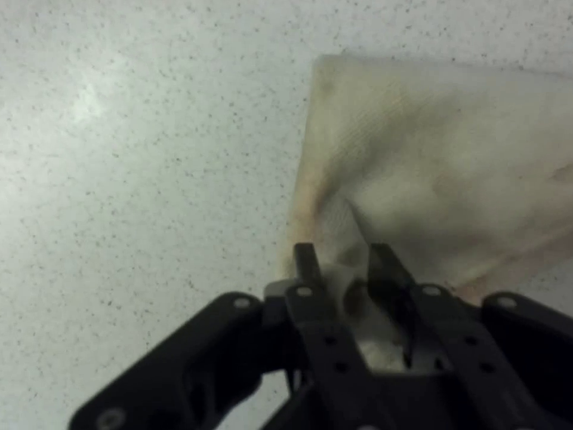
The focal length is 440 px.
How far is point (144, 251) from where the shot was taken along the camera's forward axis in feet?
0.80

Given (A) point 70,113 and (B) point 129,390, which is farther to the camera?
(A) point 70,113

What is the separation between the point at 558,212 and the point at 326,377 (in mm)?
173

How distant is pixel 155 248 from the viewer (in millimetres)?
242

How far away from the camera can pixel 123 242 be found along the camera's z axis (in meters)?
0.24

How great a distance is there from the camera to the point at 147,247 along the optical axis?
24.2 centimetres

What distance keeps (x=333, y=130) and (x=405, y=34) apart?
0.06m

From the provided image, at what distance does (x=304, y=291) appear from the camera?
128 mm

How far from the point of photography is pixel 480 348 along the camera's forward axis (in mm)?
98

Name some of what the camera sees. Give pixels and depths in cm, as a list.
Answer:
- speckled white countertop (114, 179): 23.2 cm

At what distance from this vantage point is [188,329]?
0.11 meters

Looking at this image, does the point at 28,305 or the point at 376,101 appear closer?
the point at 376,101

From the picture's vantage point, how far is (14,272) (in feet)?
0.81

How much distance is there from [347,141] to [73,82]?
0.14 meters

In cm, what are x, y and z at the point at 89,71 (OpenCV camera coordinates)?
(-10.1, -7.3, 21.9)

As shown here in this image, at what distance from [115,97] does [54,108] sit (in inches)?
1.34

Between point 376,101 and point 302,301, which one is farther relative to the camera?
point 376,101

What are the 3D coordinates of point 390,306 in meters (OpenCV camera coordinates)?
(0.034, 0.030, 0.145)
